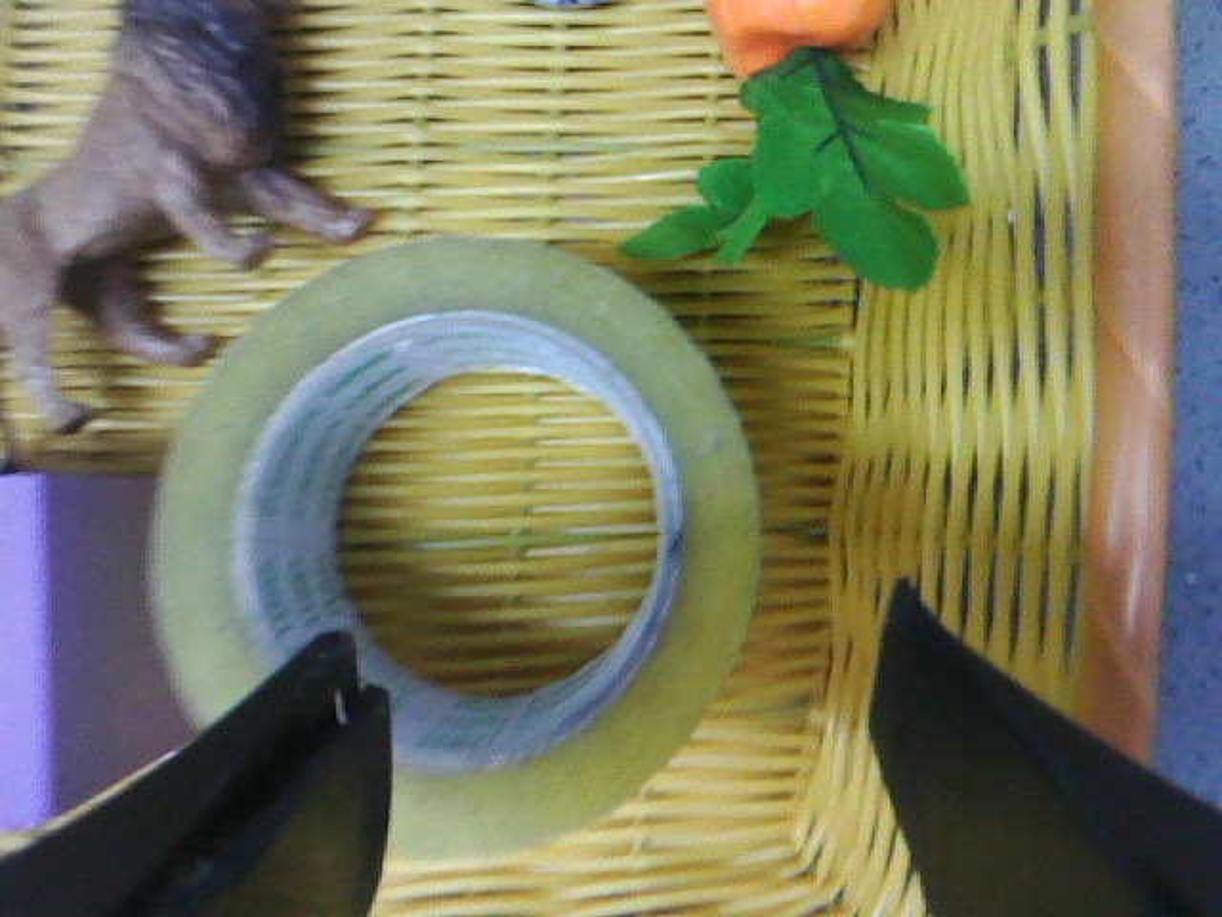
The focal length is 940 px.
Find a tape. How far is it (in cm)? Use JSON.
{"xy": [718, 514], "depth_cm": 17.6}
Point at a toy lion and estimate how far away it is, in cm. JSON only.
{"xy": [174, 134], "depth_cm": 21.0}
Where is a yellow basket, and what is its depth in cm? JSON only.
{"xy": [1125, 381], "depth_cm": 16.3}
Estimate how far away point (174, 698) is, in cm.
20.9
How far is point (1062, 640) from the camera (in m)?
0.16
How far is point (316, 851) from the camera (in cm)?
9.5
